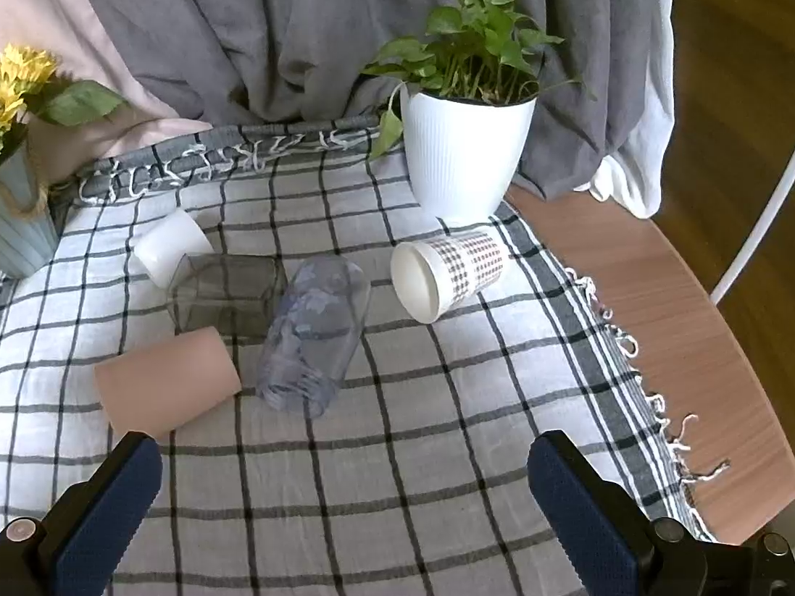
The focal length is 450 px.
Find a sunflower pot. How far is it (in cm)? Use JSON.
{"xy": [9, 222], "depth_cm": 41.1}
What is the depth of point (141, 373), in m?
0.31
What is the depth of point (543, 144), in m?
0.49
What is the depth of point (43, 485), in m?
0.31
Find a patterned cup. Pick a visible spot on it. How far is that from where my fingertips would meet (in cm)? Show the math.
Where the fingertips would meet: pixel (347, 429), depth ~ 12.9 cm
Patterned cup: pixel (435, 274), depth ~ 35.3 cm
Forward = object depth - fingertip depth = 35.3 - 12.9 = 22.4 cm
Right of the fingertips ~ 7.3 cm
Down from the fingertips ~ -6.2 cm
Straight-line distance = sqrt(forward**2 + right**2 + down**2) = sqrt(22.4**2 + 7.3**2 + (-6.2)**2) = 24.4 cm
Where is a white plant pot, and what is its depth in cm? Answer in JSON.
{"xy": [464, 150], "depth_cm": 40.0}
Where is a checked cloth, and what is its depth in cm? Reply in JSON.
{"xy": [371, 552], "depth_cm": 28.0}
